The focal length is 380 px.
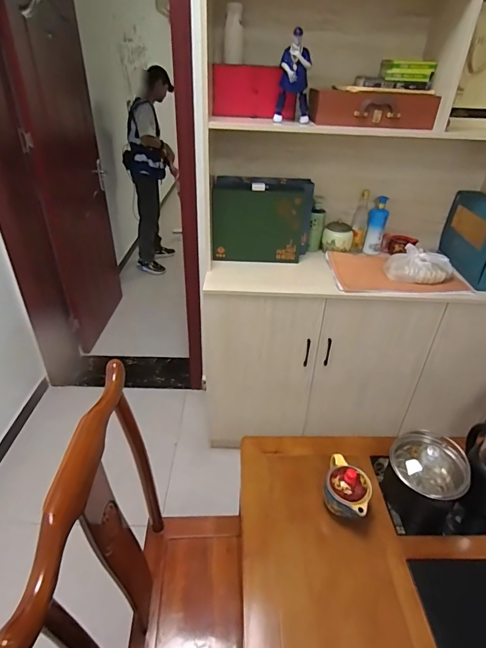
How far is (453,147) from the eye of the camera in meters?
1.368

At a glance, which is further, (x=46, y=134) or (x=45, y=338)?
(x=45, y=338)

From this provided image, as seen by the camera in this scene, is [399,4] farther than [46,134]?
No

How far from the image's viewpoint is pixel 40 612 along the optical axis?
0.461 metres

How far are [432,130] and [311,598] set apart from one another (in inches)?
50.60

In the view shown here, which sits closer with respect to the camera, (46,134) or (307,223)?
(307,223)

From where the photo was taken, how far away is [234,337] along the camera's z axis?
1467 mm

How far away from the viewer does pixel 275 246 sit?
4.765ft

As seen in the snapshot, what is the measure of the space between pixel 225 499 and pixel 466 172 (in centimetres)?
159.2

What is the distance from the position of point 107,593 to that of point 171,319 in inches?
58.21

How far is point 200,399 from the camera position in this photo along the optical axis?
1983 mm

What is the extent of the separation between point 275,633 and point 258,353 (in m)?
0.907

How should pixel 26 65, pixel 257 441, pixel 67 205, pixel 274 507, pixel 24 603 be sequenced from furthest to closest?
pixel 67 205 > pixel 26 65 > pixel 257 441 > pixel 274 507 > pixel 24 603

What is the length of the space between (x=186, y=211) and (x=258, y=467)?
1064 mm

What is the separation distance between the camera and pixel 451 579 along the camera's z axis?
100.8cm

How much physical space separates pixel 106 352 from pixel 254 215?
133.9 cm

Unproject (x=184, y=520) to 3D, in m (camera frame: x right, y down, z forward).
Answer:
(-0.166, 0.553, 1.068)

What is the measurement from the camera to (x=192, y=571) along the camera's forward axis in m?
0.968

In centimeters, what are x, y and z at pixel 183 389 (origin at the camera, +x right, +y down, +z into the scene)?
(-32.3, 35.4, 204.1)

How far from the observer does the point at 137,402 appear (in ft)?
6.305

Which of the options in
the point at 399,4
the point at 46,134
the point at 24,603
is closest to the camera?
the point at 24,603

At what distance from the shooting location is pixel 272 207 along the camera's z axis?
1385 mm

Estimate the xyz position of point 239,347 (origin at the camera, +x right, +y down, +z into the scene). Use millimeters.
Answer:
(-13, 92, 1475)
